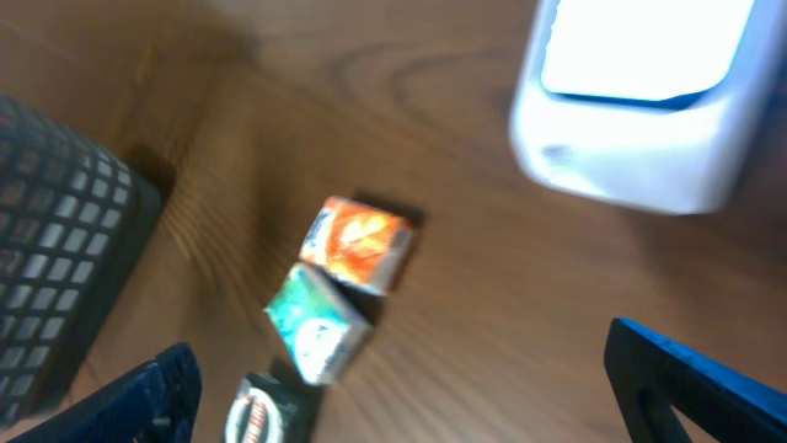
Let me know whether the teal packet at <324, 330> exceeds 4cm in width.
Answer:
yes
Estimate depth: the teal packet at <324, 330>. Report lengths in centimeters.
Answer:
26.6
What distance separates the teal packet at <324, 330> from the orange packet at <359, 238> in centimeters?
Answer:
6.6
